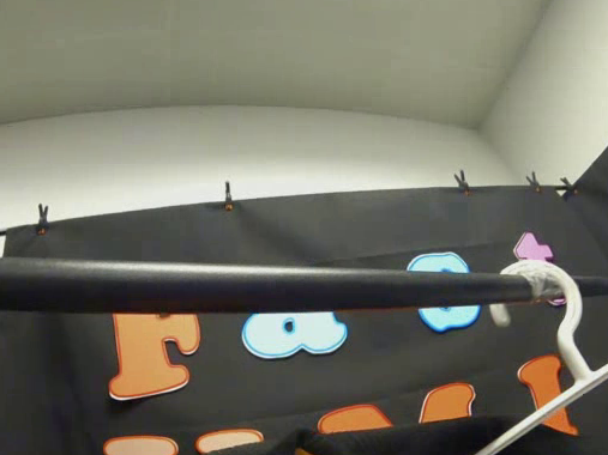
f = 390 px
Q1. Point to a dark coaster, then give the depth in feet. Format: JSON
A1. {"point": null, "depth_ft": null}

Q2. Which has the larger distance to the camera, pixel x=41, y=366 or pixel x=458, y=71? Format: JSON
A2. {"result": "pixel x=458, y=71"}

Q3. Camera distance of the black rail near x=133, y=284? Measure in feet. Format: JSON
A3. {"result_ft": 0.3}

